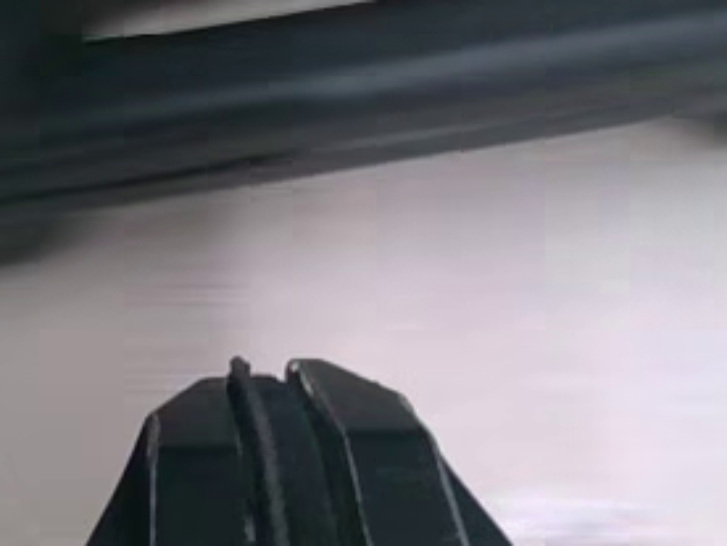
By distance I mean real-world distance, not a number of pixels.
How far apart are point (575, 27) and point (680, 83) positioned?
0.015 m

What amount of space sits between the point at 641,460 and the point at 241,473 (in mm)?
83

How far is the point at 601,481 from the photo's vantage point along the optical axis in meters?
0.140

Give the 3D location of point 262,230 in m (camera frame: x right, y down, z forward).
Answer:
(-0.014, -0.006, 0.143)

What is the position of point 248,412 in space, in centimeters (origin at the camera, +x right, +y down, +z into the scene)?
(-0.9, 1.1, 7.7)

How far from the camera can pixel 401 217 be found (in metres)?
0.145

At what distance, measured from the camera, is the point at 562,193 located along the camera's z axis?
148mm

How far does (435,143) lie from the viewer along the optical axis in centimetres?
13.0

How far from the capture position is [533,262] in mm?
146

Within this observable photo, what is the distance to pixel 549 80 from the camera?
0.124 meters

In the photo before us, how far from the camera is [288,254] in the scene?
143mm

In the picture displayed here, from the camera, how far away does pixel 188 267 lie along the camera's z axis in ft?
0.463

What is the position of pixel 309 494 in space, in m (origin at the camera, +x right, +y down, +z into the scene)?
(-0.004, 0.015, 0.070)

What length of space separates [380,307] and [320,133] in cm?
3.0

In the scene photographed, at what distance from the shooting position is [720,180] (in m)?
0.150
